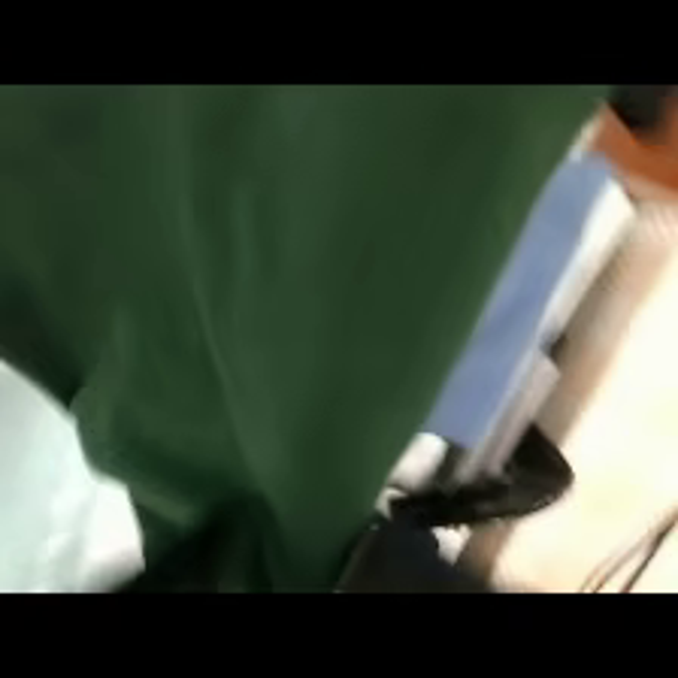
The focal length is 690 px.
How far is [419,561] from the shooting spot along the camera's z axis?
14.5cm
